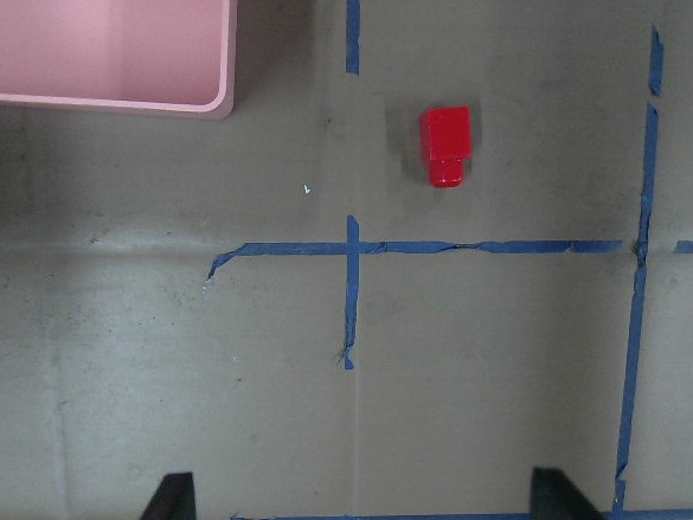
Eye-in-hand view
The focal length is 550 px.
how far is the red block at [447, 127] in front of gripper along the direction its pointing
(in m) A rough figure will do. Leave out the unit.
0.26
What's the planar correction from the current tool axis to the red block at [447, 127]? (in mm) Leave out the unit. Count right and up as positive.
[+82, +151]
